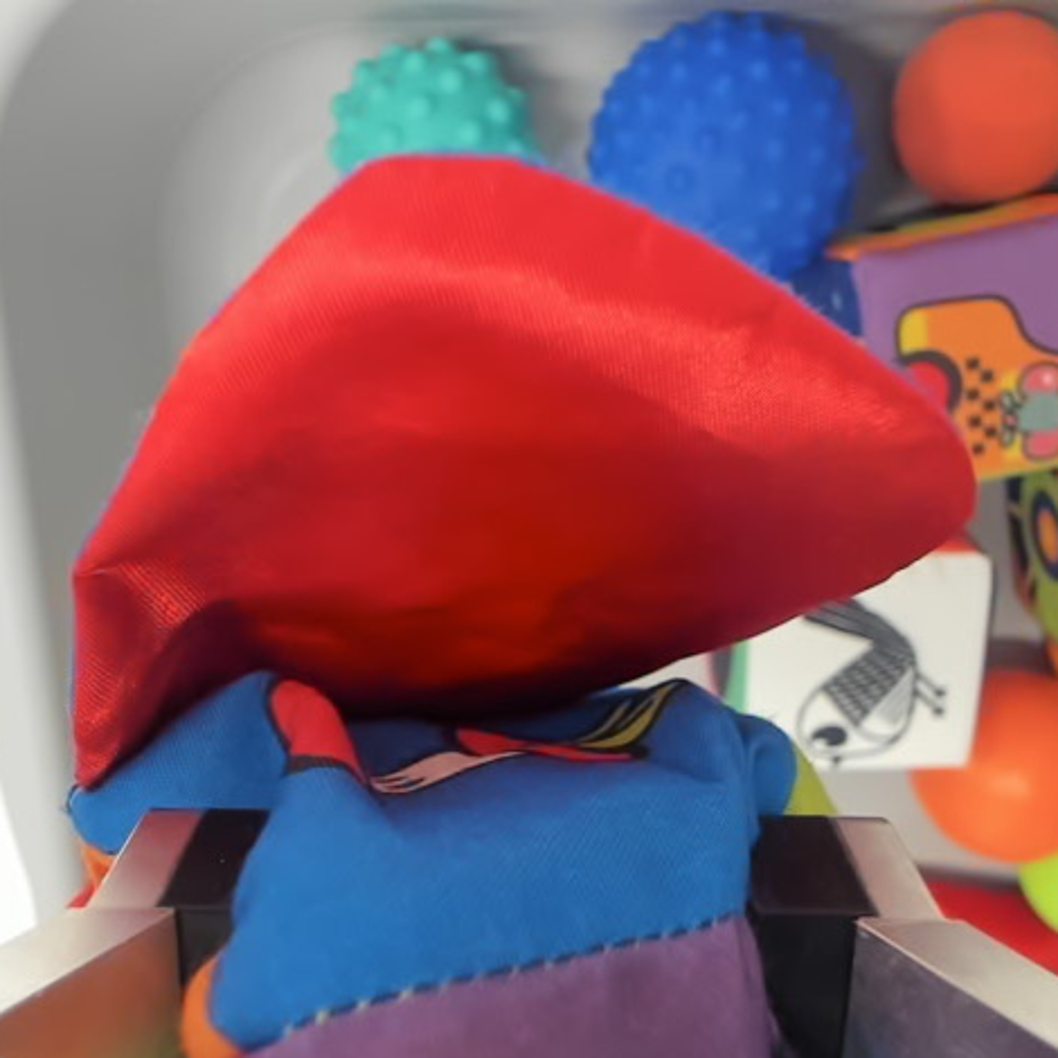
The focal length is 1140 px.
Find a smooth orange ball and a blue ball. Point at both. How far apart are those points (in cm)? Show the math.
Smooth orange ball: pixel (991, 100), depth ≈ 35.7 cm
Blue ball: pixel (725, 124), depth ≈ 33.1 cm
Difference across the image ≈ 8.8 cm
Depth difference = 35.7 − 33.1 = 2.6 cm
Total distance = √(difference across the image² + depth difference²) = √(8.8² + 2.6²) = 9.2 cm
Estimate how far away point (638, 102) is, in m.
0.341
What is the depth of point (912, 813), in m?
0.479
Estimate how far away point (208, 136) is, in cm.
39.8
